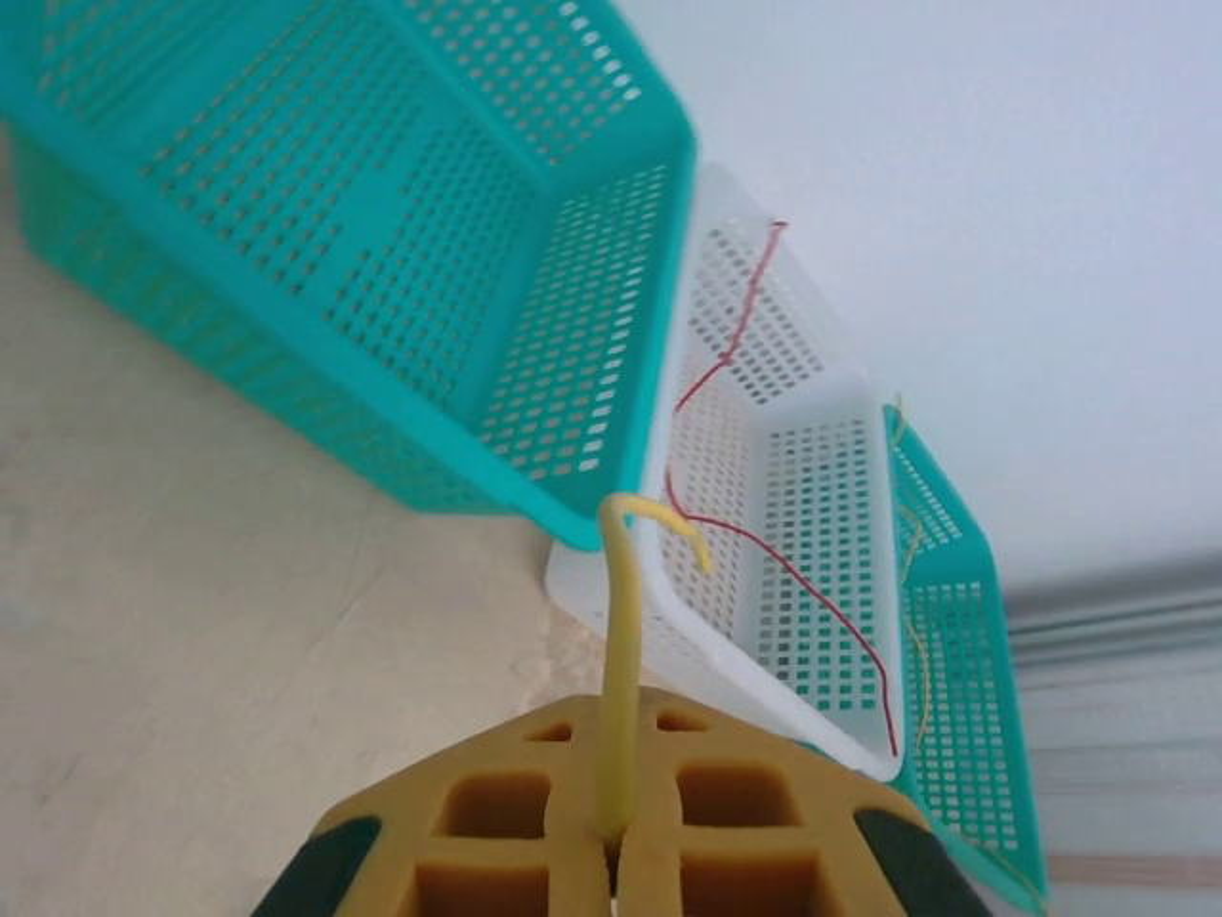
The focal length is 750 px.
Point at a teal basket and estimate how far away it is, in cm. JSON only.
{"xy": [401, 214], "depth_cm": 40.7}
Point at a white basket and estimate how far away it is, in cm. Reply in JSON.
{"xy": [778, 447], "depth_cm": 63.8}
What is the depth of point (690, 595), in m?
0.501
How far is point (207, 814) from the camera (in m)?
0.253
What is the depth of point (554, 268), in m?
0.463
